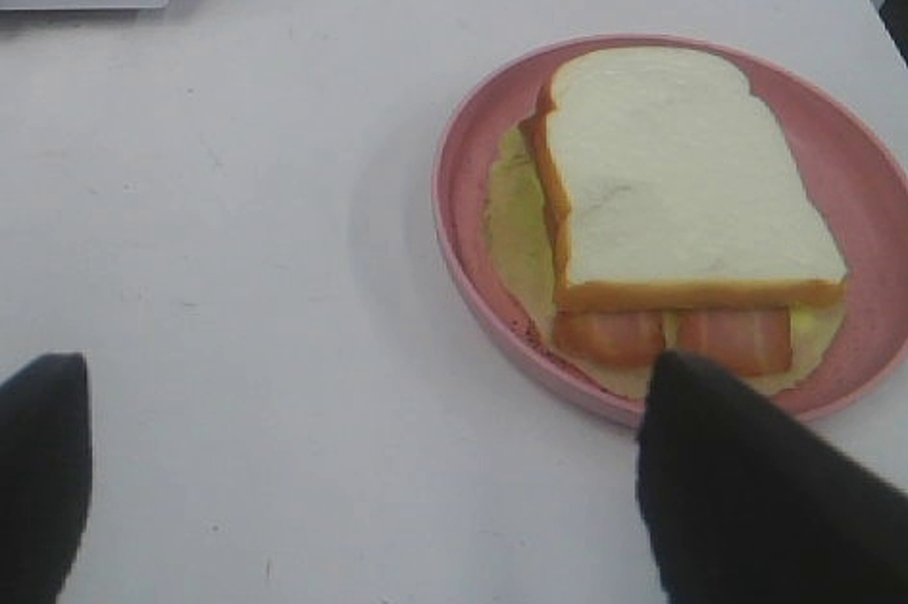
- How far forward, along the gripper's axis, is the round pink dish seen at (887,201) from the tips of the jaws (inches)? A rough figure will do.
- Roughly 11 inches ahead of the tips.
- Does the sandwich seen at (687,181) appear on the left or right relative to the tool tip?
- That's right.
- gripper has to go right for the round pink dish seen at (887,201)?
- Yes.
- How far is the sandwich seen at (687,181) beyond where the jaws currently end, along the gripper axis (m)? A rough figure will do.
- 0.26 metres more.
